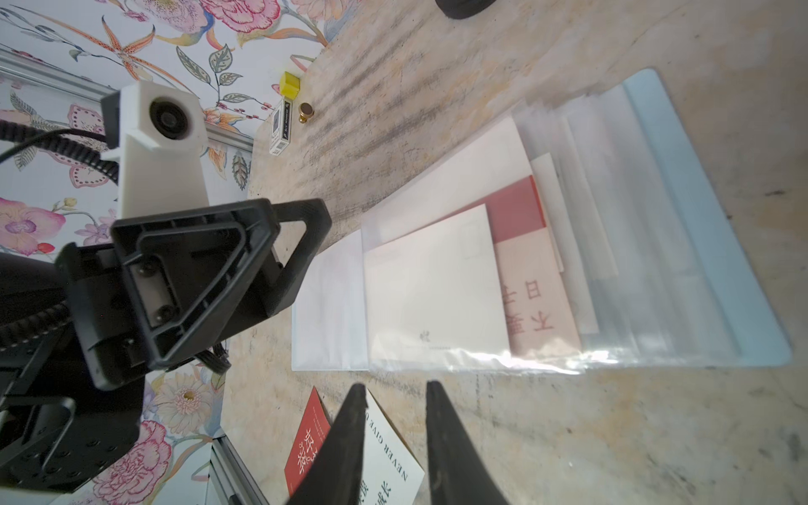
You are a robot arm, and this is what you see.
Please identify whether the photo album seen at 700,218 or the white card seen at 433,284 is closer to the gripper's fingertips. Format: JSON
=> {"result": "white card"}
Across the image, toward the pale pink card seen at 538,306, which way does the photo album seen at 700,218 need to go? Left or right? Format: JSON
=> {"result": "left"}
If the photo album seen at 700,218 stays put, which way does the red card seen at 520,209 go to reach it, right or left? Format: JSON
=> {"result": "right"}
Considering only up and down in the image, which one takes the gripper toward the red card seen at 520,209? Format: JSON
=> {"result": "up"}
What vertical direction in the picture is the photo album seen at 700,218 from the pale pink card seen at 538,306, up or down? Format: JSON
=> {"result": "up"}
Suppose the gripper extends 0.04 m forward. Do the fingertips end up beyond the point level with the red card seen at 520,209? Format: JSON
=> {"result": false}
